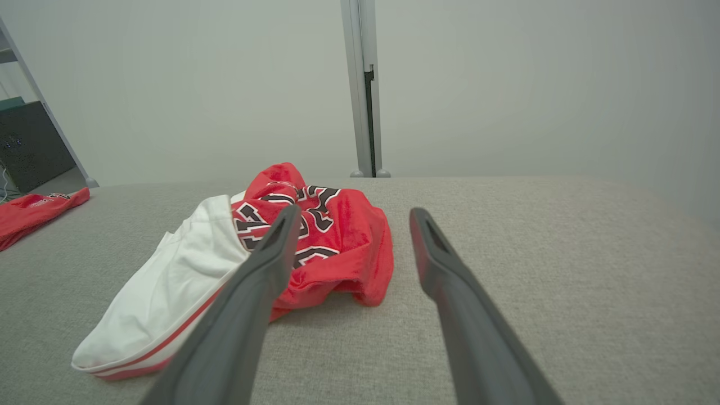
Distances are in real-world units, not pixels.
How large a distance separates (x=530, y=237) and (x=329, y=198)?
0.20 meters

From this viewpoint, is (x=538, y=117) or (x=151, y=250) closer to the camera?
(x=151, y=250)

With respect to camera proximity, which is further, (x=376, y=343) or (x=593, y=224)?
(x=593, y=224)

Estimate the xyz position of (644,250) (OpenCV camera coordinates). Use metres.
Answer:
(0.269, 0.048, 0.246)

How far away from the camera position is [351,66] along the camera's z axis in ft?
2.02

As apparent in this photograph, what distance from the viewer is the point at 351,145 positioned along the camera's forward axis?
0.70 m

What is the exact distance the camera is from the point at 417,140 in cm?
67.3

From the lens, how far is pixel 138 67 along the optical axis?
0.70 metres

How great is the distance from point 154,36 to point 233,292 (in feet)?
2.83

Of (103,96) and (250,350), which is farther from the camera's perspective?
(103,96)

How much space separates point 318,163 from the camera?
0.74m

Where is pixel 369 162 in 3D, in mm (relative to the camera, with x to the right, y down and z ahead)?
(30, -97, 722)

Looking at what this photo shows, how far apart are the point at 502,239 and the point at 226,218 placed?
0.25 metres

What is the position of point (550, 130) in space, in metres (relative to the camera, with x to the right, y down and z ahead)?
(0.430, -0.152, 0.604)

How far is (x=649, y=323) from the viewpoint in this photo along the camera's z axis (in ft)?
0.60

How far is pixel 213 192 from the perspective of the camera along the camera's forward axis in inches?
17.18

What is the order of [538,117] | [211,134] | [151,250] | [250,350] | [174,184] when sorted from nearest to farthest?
1. [250,350]
2. [151,250]
3. [174,184]
4. [538,117]
5. [211,134]

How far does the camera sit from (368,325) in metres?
0.20

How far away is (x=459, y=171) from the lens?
69.2 cm

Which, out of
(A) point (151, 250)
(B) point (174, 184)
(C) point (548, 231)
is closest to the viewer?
(C) point (548, 231)

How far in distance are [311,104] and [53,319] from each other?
1.896 ft

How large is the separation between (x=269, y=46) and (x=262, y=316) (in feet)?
2.28

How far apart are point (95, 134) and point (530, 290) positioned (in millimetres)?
1178
